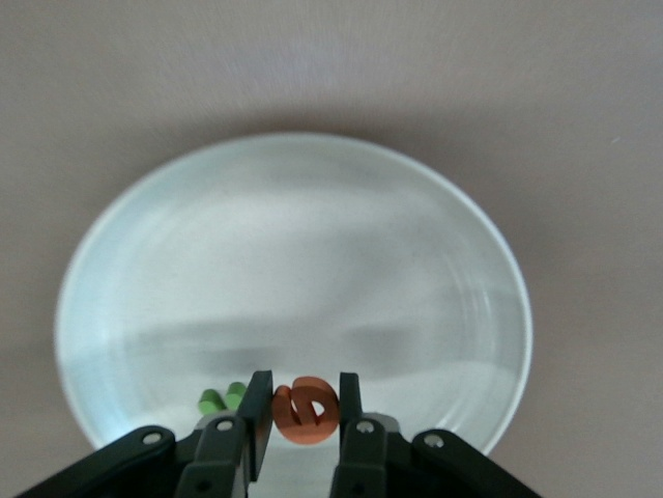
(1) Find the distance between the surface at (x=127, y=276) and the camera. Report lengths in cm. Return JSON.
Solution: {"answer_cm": 16.6}
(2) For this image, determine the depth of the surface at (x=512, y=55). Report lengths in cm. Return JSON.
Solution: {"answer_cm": 15.8}
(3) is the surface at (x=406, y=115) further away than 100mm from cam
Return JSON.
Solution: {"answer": true}
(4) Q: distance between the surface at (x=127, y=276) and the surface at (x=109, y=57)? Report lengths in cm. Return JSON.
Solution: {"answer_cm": 8.6}
